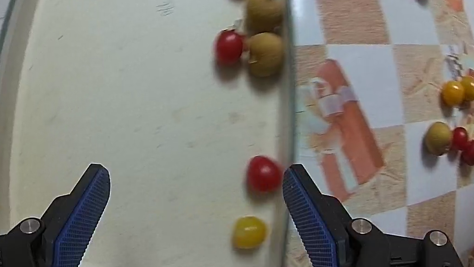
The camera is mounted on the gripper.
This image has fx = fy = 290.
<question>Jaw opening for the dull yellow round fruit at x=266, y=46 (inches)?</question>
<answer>I'd estimate 0.9 inches.</answer>
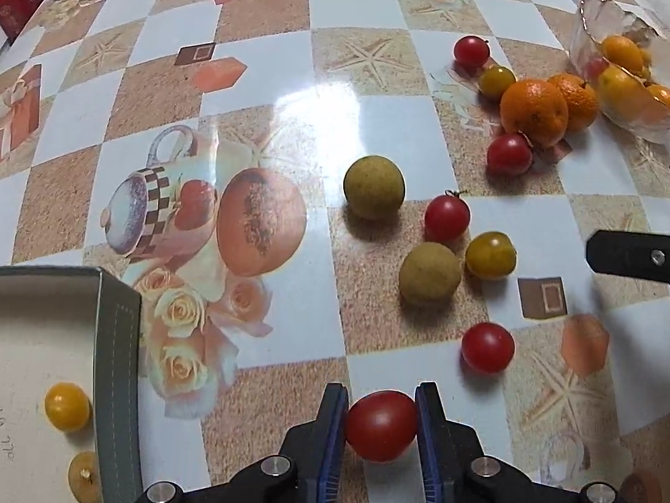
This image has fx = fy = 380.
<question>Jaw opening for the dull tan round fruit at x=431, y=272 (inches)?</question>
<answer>I'd estimate 0.9 inches.</answer>
